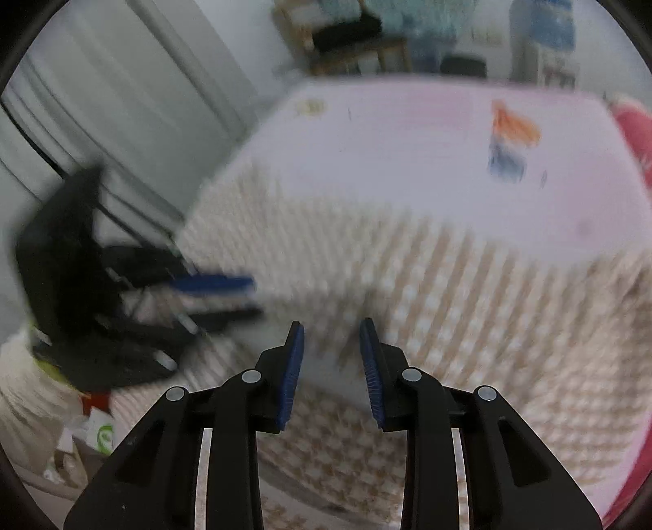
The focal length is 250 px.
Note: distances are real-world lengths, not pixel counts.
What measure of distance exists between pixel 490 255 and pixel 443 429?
148 millimetres

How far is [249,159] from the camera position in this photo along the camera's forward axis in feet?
1.054

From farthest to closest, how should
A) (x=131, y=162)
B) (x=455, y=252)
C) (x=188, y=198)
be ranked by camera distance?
(x=188, y=198) > (x=131, y=162) > (x=455, y=252)

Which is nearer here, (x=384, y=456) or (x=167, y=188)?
(x=384, y=456)

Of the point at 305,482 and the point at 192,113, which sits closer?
the point at 305,482

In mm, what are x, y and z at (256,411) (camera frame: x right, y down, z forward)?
(-22, 43, 65)

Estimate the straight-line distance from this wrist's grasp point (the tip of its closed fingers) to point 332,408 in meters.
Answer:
0.058

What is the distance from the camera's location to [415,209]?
0.647 feet

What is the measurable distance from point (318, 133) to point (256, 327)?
24.9cm

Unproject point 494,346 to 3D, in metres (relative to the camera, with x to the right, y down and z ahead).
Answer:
(0.105, 0.050, 0.132)

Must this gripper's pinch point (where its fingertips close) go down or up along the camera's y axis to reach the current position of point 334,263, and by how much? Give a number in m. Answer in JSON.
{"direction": "up", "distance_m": 0.040}

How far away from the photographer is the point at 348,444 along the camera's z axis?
0.432ft

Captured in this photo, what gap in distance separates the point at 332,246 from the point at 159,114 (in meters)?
1.317

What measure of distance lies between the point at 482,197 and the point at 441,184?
0.128 feet

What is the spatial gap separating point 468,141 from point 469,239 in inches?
4.96

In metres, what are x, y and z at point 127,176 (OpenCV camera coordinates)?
(-0.957, -0.432, 0.863)

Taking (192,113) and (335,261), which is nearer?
(335,261)

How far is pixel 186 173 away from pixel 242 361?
1354 mm

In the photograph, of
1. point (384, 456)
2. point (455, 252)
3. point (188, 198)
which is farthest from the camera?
point (188, 198)

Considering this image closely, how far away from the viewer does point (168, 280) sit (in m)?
0.155

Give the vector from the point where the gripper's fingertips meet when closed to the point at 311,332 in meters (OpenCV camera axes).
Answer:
(-0.014, 0.010, 0.048)

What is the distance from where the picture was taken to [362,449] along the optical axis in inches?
5.03

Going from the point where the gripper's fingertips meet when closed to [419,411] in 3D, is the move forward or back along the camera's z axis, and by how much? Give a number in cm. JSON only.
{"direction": "back", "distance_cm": 7.1}

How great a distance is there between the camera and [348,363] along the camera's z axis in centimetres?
15.9

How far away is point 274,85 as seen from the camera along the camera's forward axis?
3.803ft

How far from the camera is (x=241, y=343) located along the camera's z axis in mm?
192

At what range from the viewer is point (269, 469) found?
13.5cm
